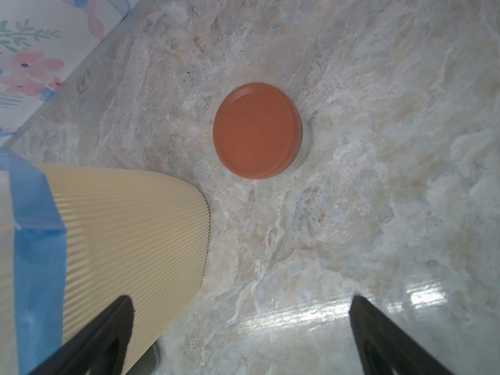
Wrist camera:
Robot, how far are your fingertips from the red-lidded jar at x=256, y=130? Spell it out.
Fifteen centimetres.
